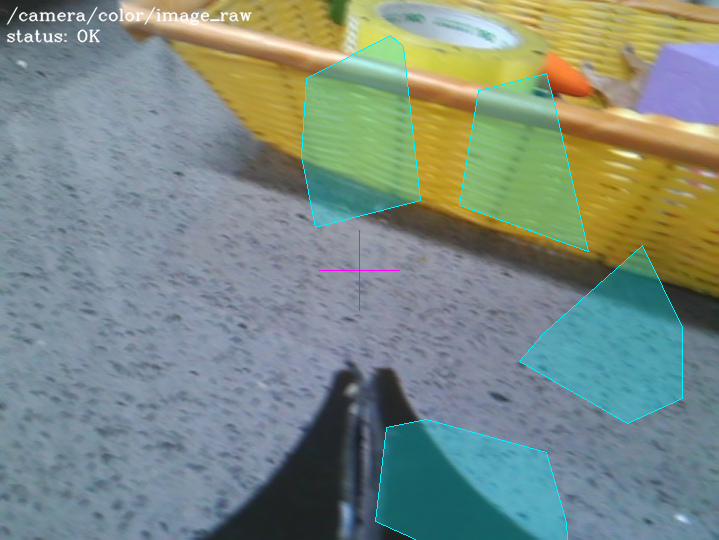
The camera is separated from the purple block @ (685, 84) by 29.4cm.
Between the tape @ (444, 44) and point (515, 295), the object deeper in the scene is the tape @ (444, 44).
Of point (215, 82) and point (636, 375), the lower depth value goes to point (636, 375).
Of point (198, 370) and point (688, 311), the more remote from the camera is point (688, 311).
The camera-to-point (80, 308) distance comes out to 17.6cm.
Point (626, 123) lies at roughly 17.1cm from the camera.
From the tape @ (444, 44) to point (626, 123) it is 12.2cm.
